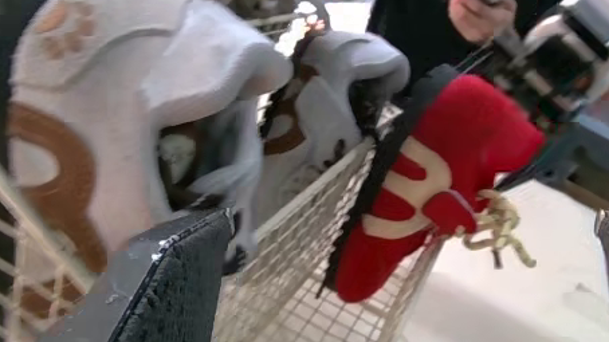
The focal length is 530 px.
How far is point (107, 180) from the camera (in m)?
0.131
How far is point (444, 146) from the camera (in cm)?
26.7
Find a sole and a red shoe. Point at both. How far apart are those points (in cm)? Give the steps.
Sole: pixel (432, 85), depth ~ 27.2 cm
Red shoe: pixel (462, 133), depth ~ 26.4 cm
Difference across the image ~ 2.9 cm
Depth difference = 27.2 - 26.4 = 0.8 cm
Straight-line distance = sqrt(difference across the image**2 + depth difference**2) = sqrt(2.9**2 + 0.8**2) = 3.0 cm
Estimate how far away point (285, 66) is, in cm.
15.3
